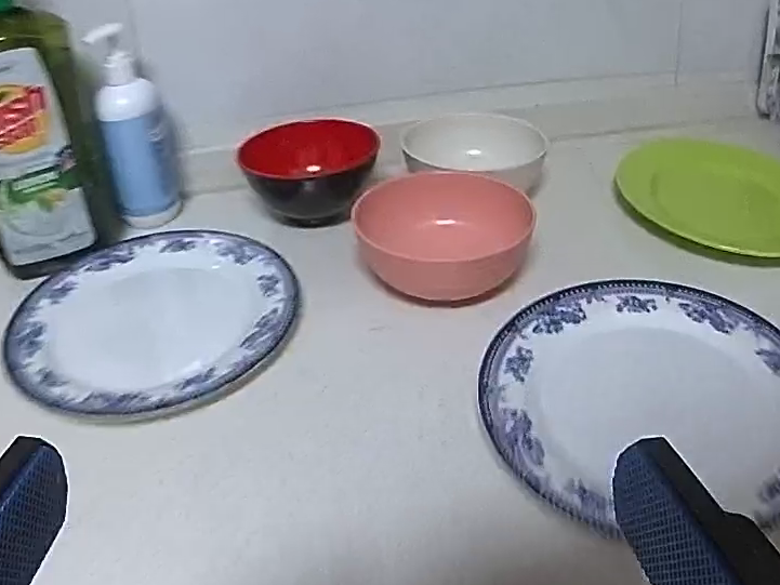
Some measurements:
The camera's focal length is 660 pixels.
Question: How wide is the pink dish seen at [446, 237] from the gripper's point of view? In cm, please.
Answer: 12 cm wide.

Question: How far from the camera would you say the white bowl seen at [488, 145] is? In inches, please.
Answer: About 23 in from the camera.

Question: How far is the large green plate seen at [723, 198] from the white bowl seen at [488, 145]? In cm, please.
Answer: Around 23 cm.

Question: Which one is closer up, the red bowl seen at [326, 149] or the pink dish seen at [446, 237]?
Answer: the pink dish

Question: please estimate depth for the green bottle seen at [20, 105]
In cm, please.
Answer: Roughly 44 cm.

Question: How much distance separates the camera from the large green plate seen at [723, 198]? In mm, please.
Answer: Roughly 530 mm from the viewpoint.

